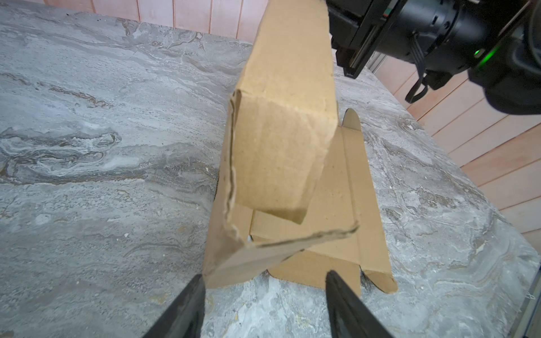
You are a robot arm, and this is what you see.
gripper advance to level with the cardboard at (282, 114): 2 centimetres.
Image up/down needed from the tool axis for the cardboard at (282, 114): Up.
